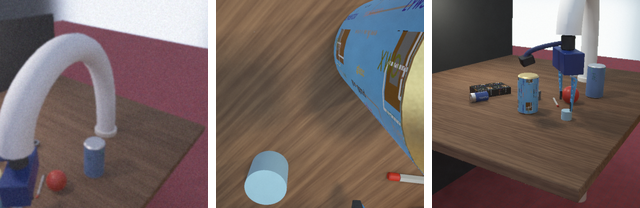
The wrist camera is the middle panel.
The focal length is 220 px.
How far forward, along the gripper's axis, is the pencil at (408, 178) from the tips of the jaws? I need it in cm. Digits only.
3.5

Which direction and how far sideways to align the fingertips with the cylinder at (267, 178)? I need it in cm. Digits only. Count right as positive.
-1.0

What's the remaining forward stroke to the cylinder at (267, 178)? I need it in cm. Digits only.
1.3

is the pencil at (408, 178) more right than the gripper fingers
Yes

